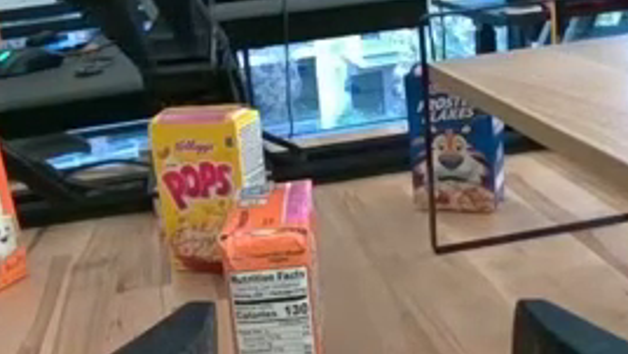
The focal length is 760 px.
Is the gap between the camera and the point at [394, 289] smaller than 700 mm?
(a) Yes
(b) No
(a)
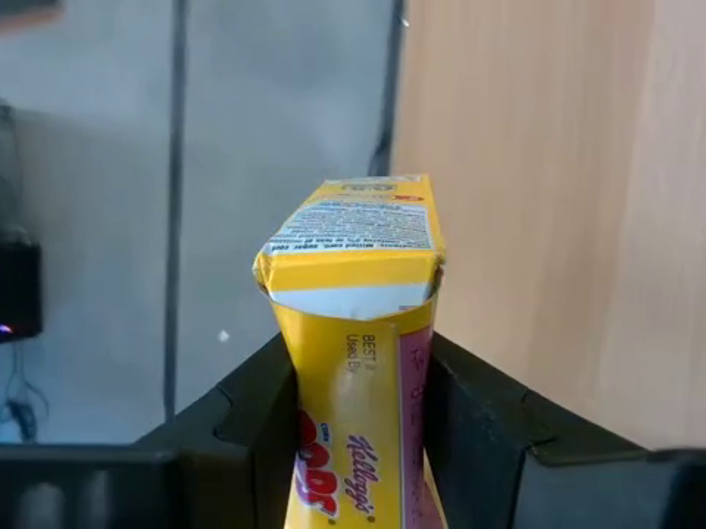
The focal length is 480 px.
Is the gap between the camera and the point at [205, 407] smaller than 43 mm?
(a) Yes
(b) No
(b)
